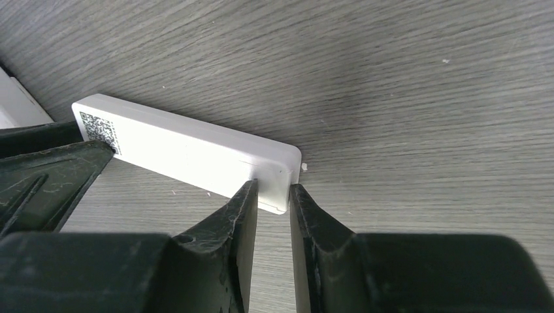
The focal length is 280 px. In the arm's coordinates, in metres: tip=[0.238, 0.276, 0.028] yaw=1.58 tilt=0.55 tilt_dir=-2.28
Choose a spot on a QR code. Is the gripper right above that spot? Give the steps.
QR code: at (98, 127)
Where the gripper would land: (272, 189)
Offset right in the picture ≈ -0.118 m
Offset up in the picture ≈ 0.016 m
Picture right, in the arm's axes = (cos(yaw), sin(yaw)) = (cos(1.58), sin(1.58)) = (-0.009, 1.000)
Picture up, in the arm's axes = (-sin(yaw), cos(yaw)) = (-1.000, -0.009)
Move = offset right * picture right + offset up * picture up = -0.118 * (-0.009, 1.000) + 0.016 * (-1.000, -0.009) = (-0.015, -0.118) m
Target = tip + move = (0.238, 0.276) + (-0.015, -0.118) = (0.223, 0.158) m
Distance to move = sqrt((-0.015)^2 + (-0.118)^2) = 0.119 m
Lined up (within 0.02 m)? 0.119 >= 0.02, so no
